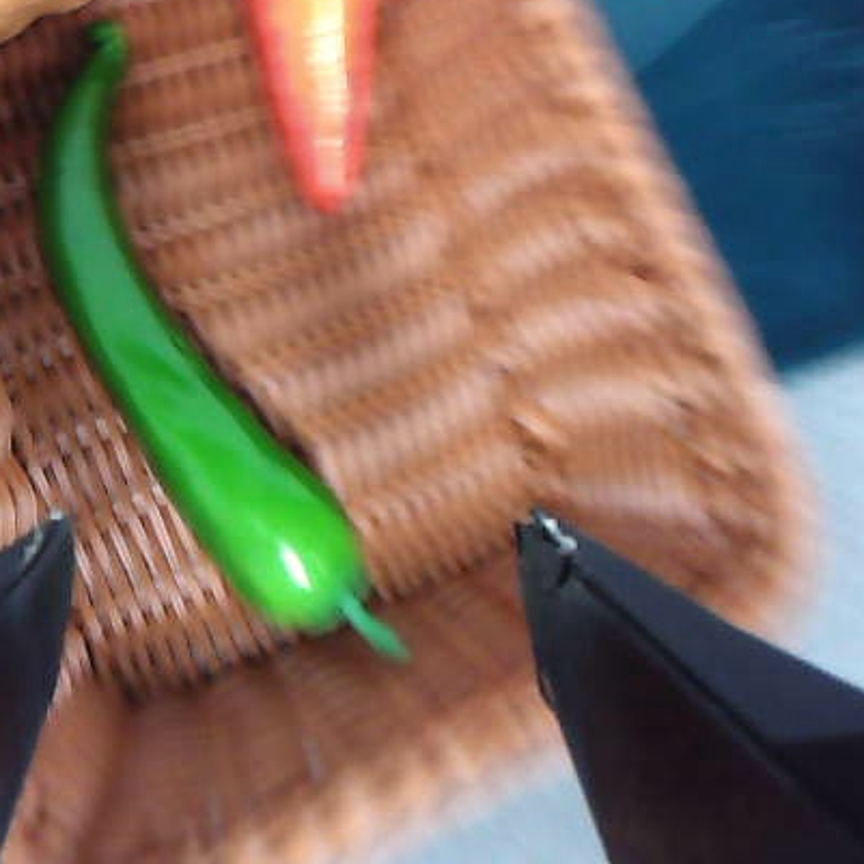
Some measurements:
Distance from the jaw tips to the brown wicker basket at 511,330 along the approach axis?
13.7 centimeters
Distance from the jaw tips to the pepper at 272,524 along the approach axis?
7.9 centimeters
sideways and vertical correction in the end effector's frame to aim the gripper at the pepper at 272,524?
Left by 0.6 centimeters; down by 4.4 centimeters
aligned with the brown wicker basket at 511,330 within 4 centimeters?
No
